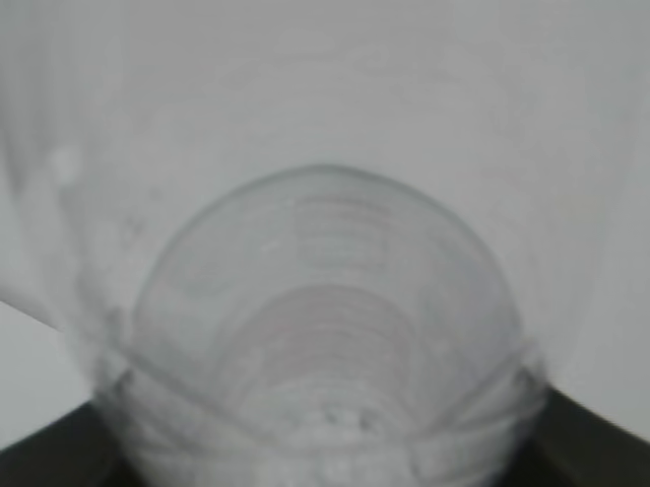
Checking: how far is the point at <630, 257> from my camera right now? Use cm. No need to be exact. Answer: 32 centimetres.
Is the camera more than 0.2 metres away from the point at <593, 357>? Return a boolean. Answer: True
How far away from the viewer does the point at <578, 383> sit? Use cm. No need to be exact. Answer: 33 centimetres.
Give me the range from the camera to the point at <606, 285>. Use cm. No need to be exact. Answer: 32 centimetres.
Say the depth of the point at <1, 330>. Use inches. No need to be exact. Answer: 18 inches.
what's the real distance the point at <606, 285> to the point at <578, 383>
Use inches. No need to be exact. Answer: 3 inches.
